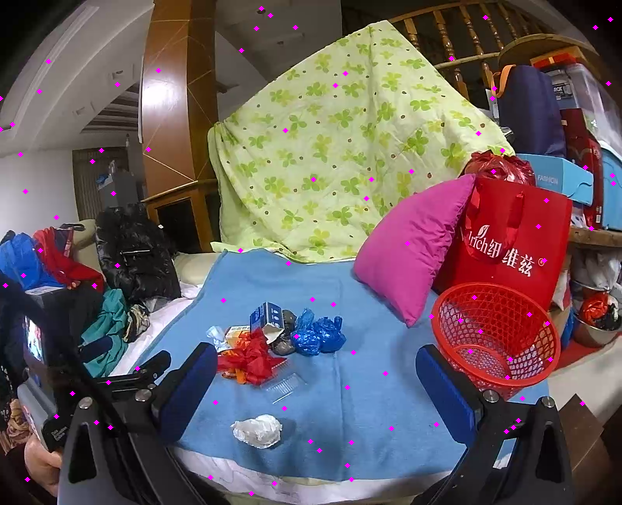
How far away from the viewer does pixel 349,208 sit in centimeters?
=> 113.6 cm.
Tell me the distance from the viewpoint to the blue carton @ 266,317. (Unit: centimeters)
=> 49.2 cm.
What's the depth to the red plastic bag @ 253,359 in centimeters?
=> 38.5 cm.
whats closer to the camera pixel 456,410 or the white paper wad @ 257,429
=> Pixel 456,410.
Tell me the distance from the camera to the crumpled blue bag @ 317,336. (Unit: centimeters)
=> 45.8 cm.
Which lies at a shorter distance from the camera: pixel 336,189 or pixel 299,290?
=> Pixel 299,290.
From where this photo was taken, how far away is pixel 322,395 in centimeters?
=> 37.9 cm.
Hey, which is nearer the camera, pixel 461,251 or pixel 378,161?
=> Pixel 461,251.
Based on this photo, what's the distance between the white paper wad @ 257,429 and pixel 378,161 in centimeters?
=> 105.0 cm.
